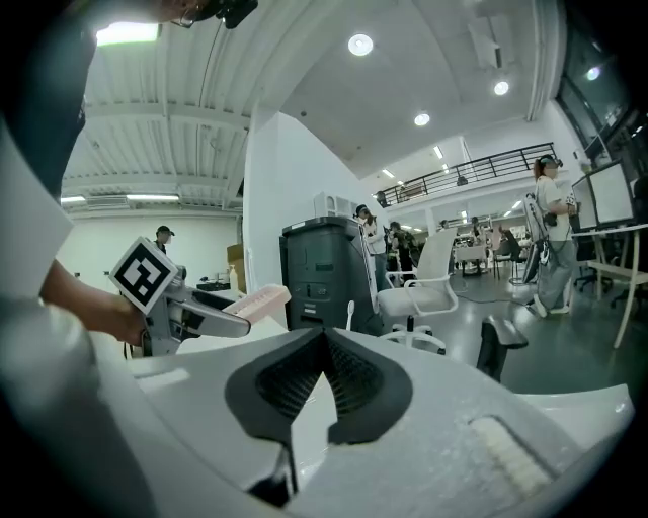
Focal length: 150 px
between pixel (285,121) and pixel (314,119) which is further from camera pixel (314,119)
Pixel (220,253) and pixel (425,135): distance (m)? approximately 7.51 m
How far back from the lens is pixel (220,253) (m)? approximately 3.54 m
